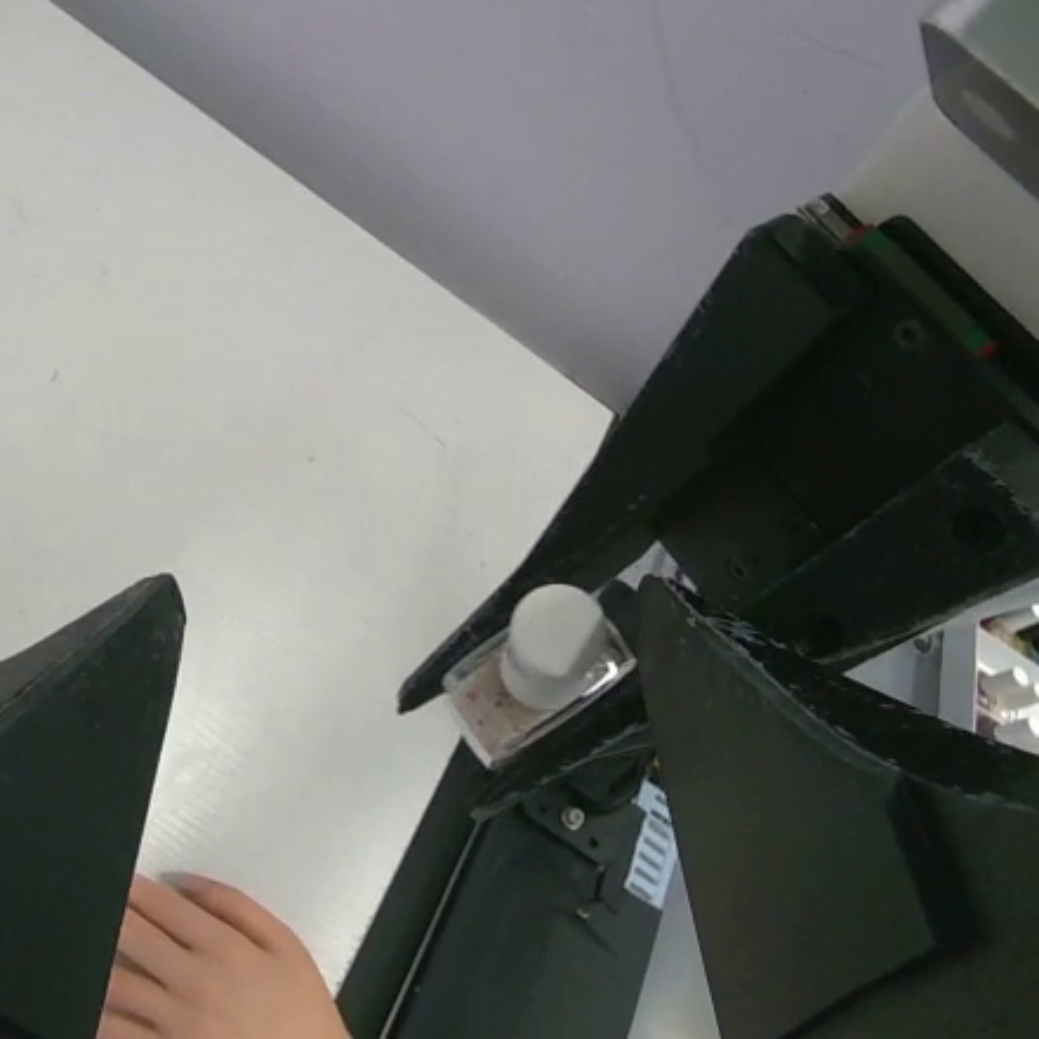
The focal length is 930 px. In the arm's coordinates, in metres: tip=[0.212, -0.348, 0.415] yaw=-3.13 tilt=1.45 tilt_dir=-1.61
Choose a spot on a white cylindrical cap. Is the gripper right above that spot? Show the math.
White cylindrical cap: at (557, 637)
Spot straight below the gripper: (103, 902)
Offset right in the picture: about 0.027 m
Offset up in the picture: about -0.004 m
Picture right, in the arm's axes = (cos(yaw), sin(yaw)) = (cos(-3.13), sin(-3.13)) = (-1.000, -0.012)
Picture up, in the arm's axes = (-sin(yaw), cos(yaw)) = (0.012, -1.000)
Move = offset right * picture right + offset up * picture up = 0.027 * (-1.000, -0.012) + (-0.004) * (0.012, -1.000) = (-0.027, 0.004) m
New position = tip + move = (0.212, -0.348) + (-0.027, 0.004) = (0.185, -0.344) m
Length of the move = sqrt((-0.027)^2 + 0.004^2) = 0.027 m
Lined up (within 0.02 m)? 0.027 >= 0.02, so no
